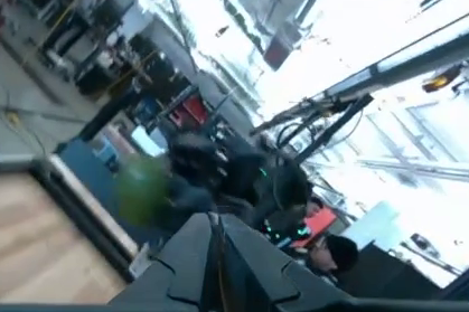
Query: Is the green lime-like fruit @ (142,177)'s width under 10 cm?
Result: Yes.
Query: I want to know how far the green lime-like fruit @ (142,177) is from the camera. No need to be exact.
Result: Approx. 35 cm.
